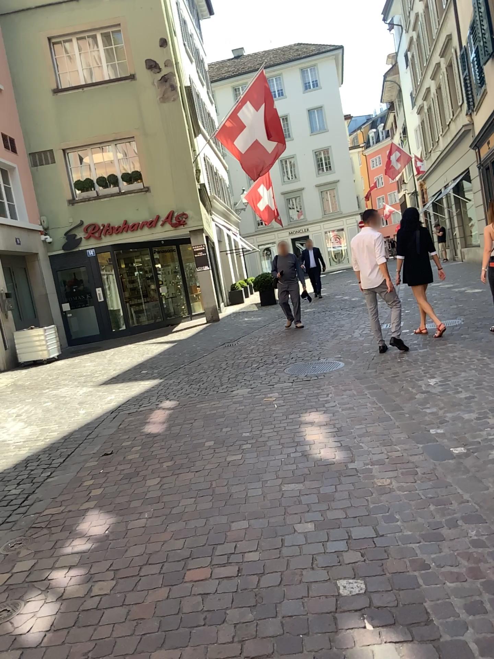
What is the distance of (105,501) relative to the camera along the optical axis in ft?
11.6

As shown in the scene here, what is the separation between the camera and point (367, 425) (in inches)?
163

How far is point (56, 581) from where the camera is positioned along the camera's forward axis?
266 cm

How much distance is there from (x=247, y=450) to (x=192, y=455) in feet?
1.39

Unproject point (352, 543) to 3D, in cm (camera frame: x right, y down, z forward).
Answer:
(48, 100, 255)

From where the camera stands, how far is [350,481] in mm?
3229

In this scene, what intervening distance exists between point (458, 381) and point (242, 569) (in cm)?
308

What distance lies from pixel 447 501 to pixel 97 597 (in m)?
1.75

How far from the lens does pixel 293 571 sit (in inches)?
94.2

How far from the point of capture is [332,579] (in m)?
2.29

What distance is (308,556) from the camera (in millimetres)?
2498

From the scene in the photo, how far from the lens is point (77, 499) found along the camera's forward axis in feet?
12.1

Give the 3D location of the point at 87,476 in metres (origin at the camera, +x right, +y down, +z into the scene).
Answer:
(-1.20, 1.11, 4.10)

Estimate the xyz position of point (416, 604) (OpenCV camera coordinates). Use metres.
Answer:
(0.63, 1.04, 2.06)

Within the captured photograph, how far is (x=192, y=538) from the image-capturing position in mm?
2842

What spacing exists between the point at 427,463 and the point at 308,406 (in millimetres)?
1610
